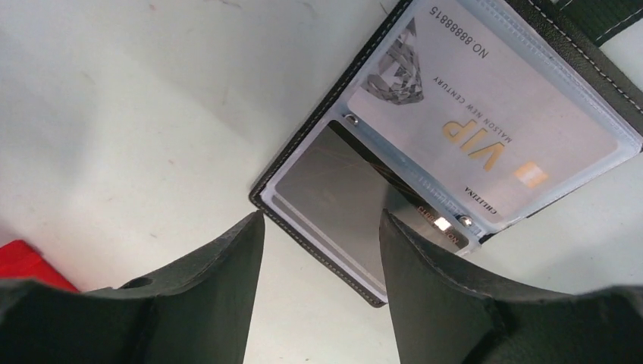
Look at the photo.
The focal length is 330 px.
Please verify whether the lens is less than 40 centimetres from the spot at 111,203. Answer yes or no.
yes
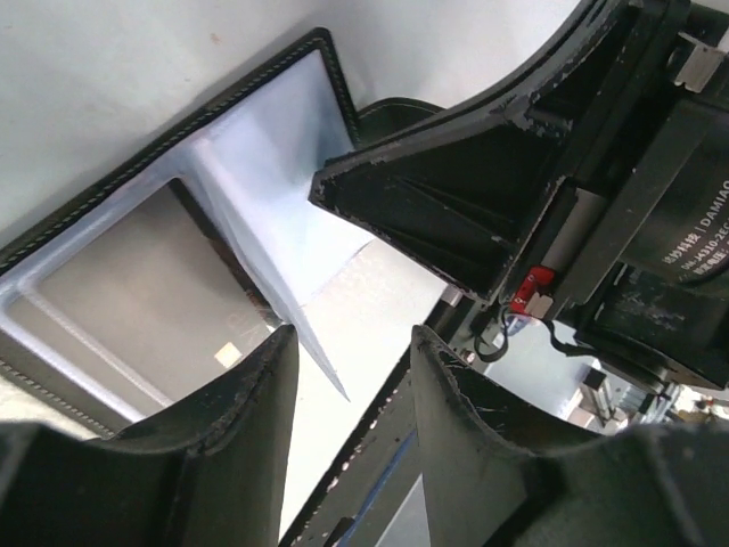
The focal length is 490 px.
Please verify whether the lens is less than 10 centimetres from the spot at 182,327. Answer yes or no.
no
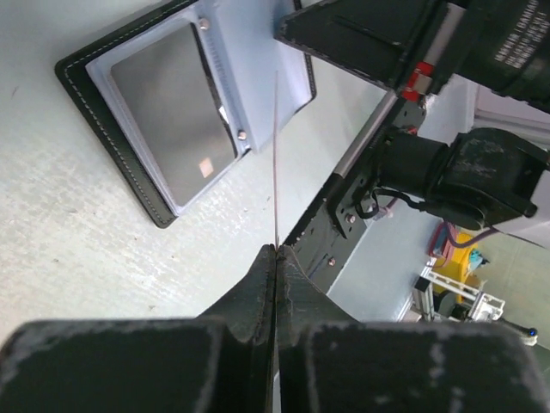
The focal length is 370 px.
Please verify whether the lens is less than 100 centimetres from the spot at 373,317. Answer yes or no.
yes
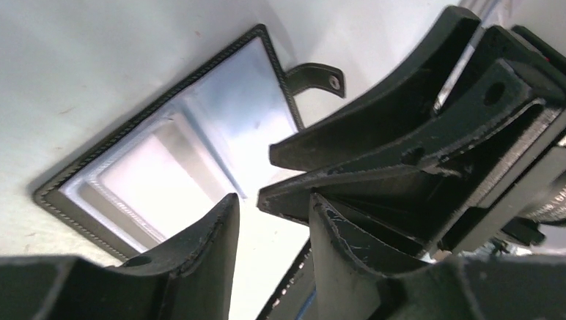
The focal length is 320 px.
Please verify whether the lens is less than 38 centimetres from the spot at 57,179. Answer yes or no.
yes
